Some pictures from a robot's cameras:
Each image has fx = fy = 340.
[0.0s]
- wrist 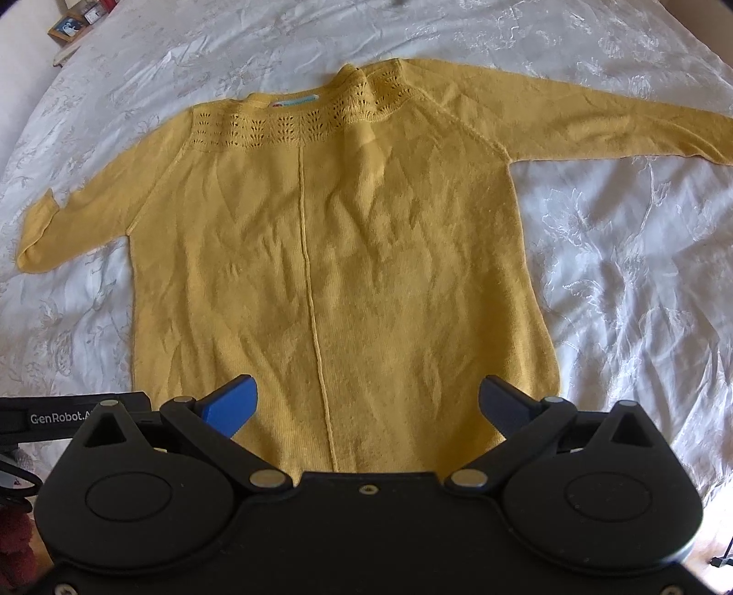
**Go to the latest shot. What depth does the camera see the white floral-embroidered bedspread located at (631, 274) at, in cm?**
24.7 centimeters

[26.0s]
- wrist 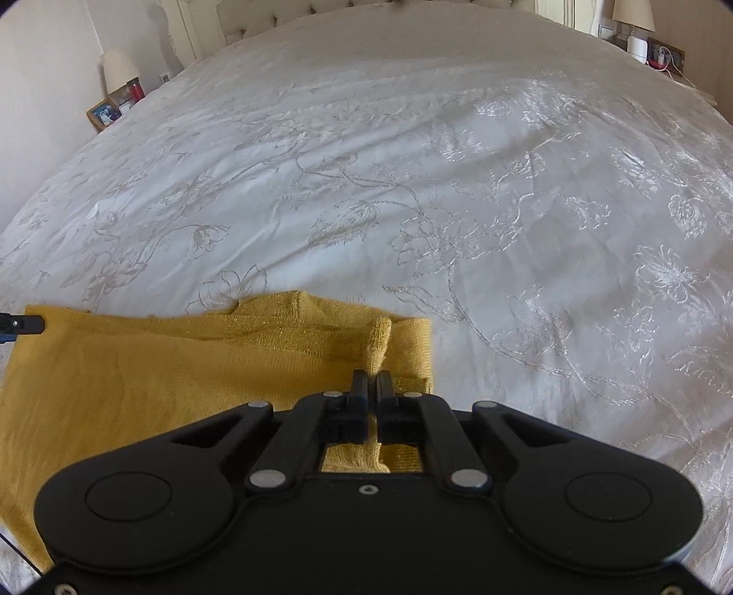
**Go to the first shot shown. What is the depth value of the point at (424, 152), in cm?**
29.4 centimeters

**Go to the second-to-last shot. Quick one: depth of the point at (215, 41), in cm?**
39.3 centimeters

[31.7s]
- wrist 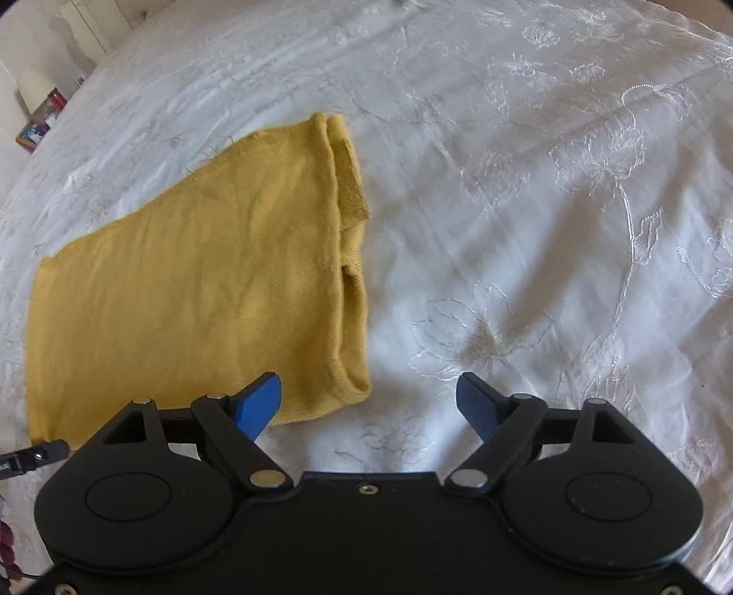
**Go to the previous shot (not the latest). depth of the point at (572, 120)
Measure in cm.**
33.5 centimeters

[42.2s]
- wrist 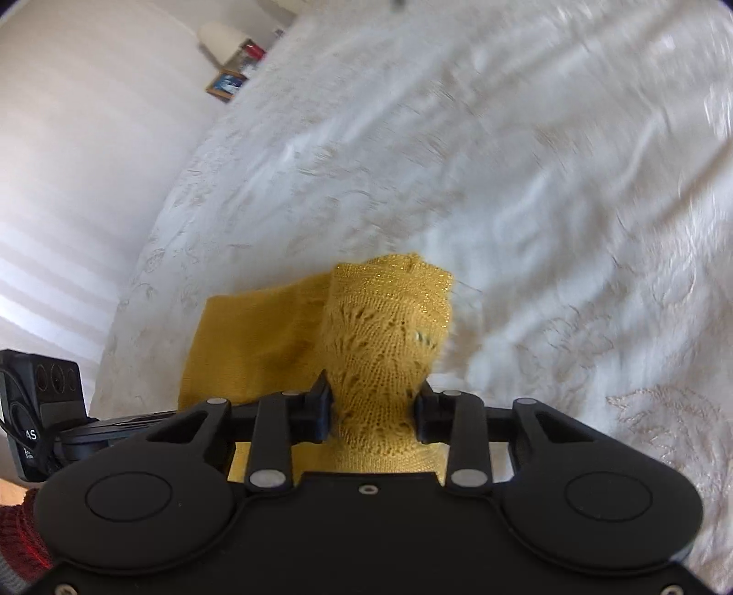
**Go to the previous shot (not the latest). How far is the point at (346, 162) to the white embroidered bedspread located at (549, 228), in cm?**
14.8 centimeters

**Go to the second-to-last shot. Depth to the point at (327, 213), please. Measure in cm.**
22.0 centimeters

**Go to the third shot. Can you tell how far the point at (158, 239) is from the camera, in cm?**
25.2 centimeters

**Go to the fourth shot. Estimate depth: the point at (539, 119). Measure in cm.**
17.3 centimeters

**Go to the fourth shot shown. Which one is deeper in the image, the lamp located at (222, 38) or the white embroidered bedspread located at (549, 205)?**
the lamp

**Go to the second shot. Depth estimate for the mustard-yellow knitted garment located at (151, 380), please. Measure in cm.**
16.5 centimeters

